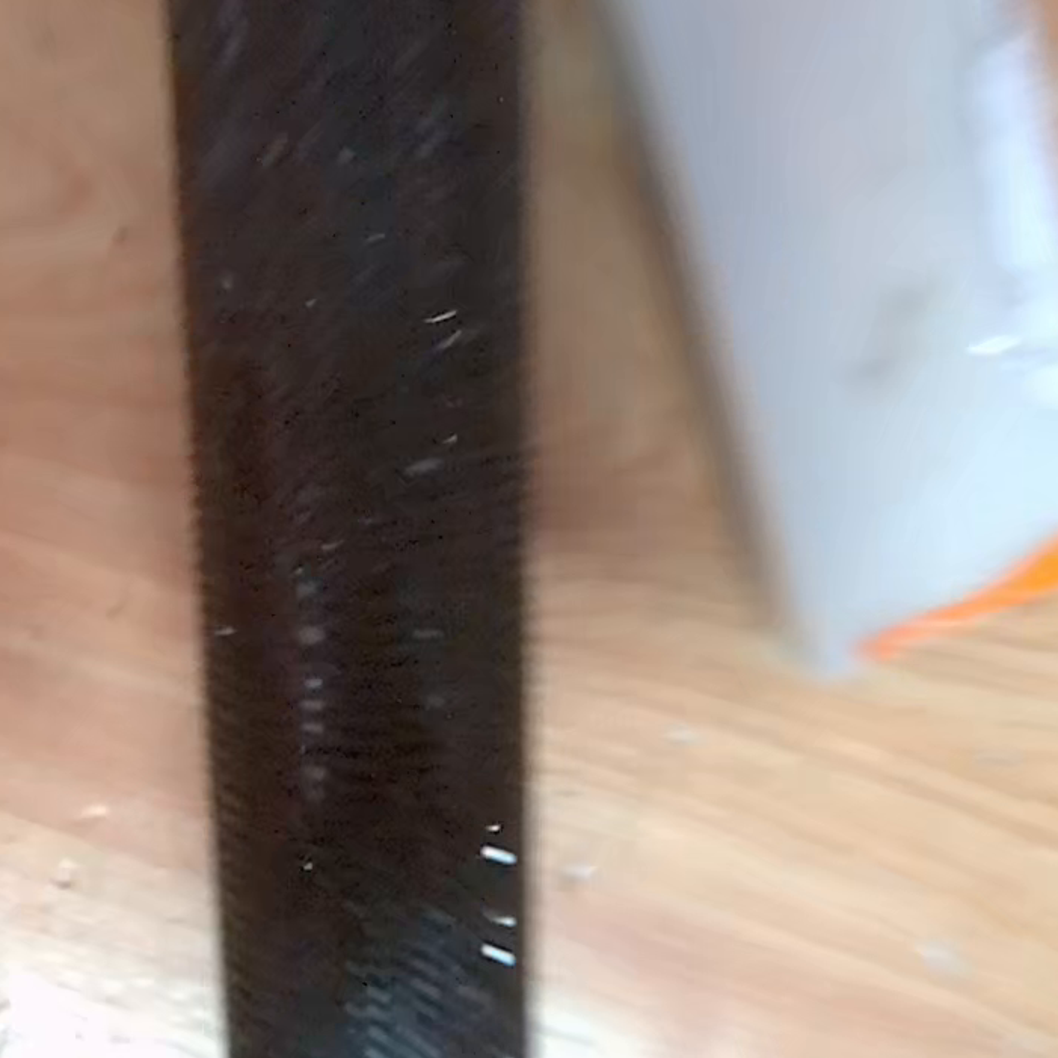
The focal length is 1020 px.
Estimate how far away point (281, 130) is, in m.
0.097
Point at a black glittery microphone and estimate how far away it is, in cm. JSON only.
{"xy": [358, 593], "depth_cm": 10.3}
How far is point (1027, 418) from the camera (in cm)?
13.2
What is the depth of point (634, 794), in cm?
15.0
